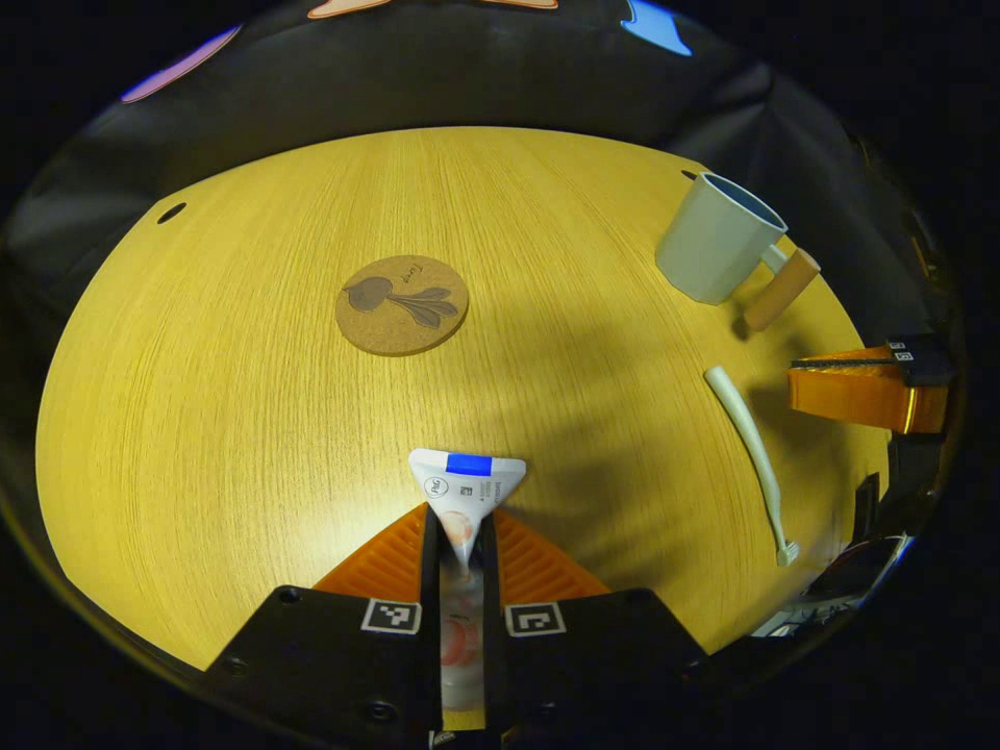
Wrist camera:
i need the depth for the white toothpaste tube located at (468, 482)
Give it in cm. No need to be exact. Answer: The white toothpaste tube located at (468, 482) sits about 13 cm away.
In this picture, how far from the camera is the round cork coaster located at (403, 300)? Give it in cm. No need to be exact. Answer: Close to 19 cm.
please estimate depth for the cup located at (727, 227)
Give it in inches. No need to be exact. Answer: About 6 in from the camera.
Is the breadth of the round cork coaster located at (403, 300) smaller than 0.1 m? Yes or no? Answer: yes
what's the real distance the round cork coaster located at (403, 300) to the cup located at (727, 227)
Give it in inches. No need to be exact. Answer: About 9 in apart.
